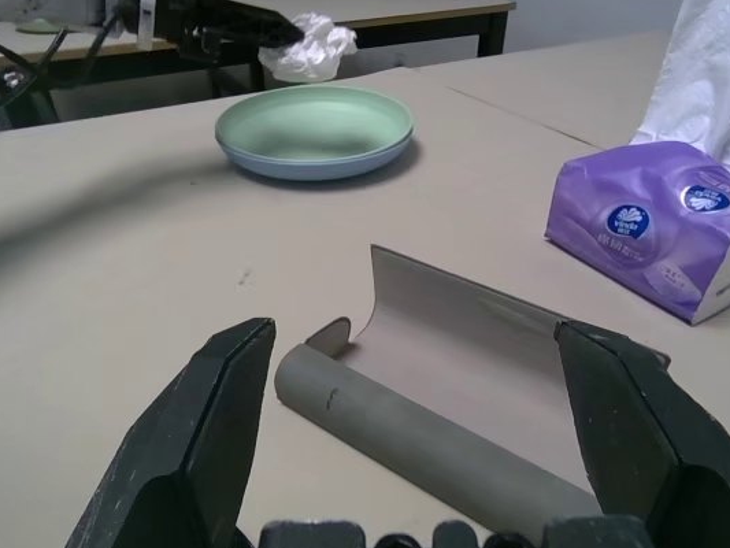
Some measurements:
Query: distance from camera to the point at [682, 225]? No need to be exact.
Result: The camera is separated from the point at [682, 225] by 0.31 metres.
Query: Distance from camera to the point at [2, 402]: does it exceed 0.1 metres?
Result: Yes.
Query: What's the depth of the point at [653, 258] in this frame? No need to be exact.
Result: The distance between the camera and the point at [653, 258] comes out to 0.32 metres.
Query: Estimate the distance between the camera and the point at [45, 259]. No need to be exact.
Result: From the lens, the point at [45, 259] is about 0.37 metres away.
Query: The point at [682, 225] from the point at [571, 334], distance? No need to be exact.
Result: The distance of the point at [682, 225] from the point at [571, 334] is about 0.24 metres.
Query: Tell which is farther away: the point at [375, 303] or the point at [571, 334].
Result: Comparing the point at [571, 334] and the point at [375, 303], the more distant object is the point at [375, 303].
